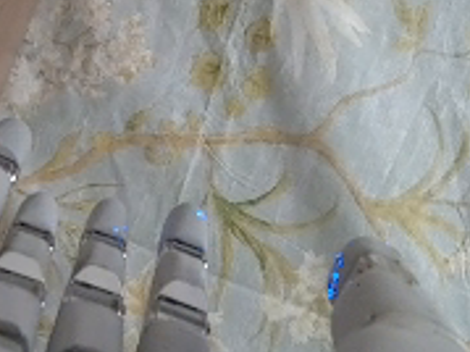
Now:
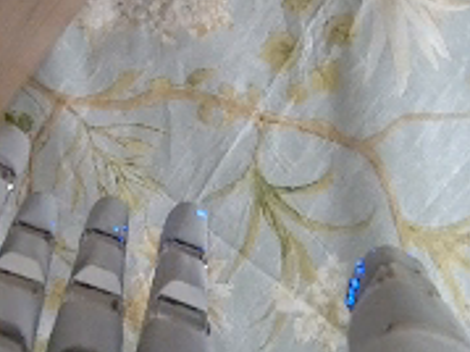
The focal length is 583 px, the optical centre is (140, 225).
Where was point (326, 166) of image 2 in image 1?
[281, 170]
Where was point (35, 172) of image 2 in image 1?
hidden
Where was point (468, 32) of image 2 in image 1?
[381, 2]
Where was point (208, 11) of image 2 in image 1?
[129, 54]
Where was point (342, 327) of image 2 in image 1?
[330, 319]
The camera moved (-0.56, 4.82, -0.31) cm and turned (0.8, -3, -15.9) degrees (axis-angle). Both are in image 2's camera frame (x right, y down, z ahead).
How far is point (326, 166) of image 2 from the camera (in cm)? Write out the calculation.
In image 1: (281, 170)
Lens distortion: small, but non-square pixels can throw off triangulation
Depth by eye ≈ 50.4 cm
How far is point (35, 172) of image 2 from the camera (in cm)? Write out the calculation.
In image 1: hidden, so can't triangulate
Depth by eye ≈ 49.7 cm
